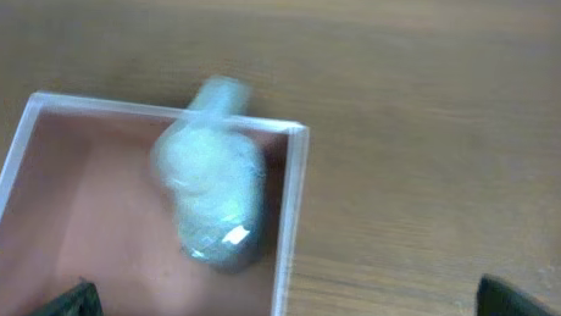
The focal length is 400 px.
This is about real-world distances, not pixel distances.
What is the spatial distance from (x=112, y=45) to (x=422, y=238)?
35.7 centimetres

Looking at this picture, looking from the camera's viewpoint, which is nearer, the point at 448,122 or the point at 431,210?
the point at 431,210

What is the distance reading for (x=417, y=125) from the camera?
36.7 cm

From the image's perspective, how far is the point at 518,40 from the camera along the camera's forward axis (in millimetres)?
395

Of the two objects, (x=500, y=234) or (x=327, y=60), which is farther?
(x=327, y=60)

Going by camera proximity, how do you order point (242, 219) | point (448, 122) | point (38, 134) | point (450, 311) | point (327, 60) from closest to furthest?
1. point (242, 219)
2. point (38, 134)
3. point (450, 311)
4. point (448, 122)
5. point (327, 60)

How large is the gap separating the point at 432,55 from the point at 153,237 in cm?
31.4

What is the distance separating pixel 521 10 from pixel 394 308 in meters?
0.327

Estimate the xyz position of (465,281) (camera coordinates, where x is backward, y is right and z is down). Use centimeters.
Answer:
(-31.7, 14.8, 9.8)

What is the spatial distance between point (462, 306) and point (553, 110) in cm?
20.2

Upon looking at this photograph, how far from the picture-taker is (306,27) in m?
0.410

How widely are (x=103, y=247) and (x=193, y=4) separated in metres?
0.266

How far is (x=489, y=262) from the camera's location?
1.054ft

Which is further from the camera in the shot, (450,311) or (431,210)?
(431,210)

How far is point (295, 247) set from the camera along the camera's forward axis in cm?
33.1

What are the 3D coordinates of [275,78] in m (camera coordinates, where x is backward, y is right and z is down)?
(-0.390, -0.006, -0.078)

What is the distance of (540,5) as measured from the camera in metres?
0.409

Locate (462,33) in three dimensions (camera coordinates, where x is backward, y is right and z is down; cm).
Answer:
(-40.0, 18.3, -12.5)

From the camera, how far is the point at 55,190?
316 mm

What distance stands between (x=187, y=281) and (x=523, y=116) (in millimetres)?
334

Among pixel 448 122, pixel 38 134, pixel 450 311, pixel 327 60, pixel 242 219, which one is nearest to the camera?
pixel 242 219

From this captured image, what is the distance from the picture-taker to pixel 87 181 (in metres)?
0.357

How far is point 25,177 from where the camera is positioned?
0.277m
